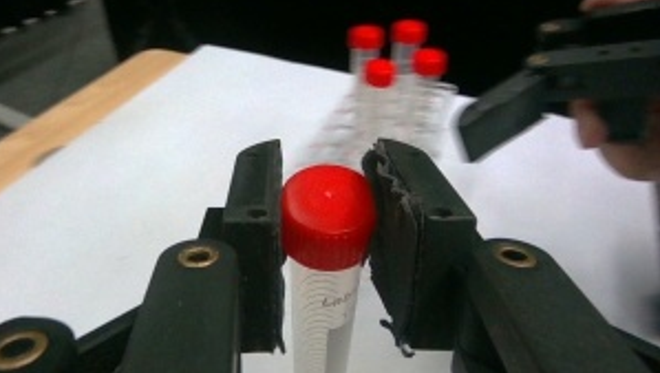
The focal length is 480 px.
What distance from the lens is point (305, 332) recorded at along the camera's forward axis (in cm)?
11.6

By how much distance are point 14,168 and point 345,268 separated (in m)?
0.467

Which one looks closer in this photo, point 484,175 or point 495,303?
point 495,303

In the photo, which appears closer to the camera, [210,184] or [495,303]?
[495,303]

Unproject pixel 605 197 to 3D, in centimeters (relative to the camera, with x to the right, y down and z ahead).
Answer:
(22.1, 0.8, 40.9)

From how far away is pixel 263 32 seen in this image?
120.8cm

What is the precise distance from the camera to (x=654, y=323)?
1.054 feet

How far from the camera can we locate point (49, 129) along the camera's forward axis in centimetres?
49.3

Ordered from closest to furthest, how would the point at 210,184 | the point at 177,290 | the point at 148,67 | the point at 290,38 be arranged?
1. the point at 177,290
2. the point at 210,184
3. the point at 148,67
4. the point at 290,38

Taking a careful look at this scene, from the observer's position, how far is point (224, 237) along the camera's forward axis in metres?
0.075

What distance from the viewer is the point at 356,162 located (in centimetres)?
32.6

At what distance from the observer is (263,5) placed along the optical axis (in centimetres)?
115.9

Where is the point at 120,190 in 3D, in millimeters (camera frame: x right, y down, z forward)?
(-180, 4, 396)

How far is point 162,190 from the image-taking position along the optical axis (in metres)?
0.399

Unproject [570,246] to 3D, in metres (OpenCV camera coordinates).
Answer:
(0.174, 0.043, 0.369)

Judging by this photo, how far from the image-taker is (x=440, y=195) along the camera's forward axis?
0.081 m

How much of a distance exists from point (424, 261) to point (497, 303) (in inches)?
0.57

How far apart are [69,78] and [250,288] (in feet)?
6.524

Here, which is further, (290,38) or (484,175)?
(290,38)

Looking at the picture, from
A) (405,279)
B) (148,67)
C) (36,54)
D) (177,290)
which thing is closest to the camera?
(177,290)

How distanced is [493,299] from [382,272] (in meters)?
0.030

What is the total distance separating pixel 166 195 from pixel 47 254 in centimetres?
10.1

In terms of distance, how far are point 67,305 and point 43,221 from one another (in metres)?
0.094
